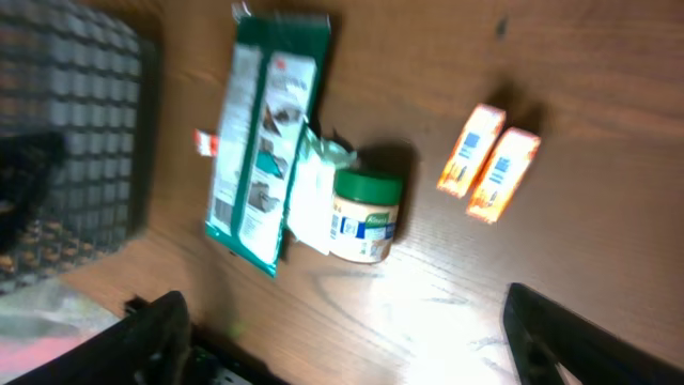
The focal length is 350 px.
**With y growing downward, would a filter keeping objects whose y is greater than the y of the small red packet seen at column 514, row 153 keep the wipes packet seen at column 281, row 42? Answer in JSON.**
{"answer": "no"}

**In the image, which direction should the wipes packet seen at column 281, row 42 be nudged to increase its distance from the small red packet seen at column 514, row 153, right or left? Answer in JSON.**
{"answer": "left"}

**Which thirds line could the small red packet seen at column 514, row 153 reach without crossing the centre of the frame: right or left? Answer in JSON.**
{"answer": "right"}

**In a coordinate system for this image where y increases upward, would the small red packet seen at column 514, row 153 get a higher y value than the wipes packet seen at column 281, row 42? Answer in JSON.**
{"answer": "no"}

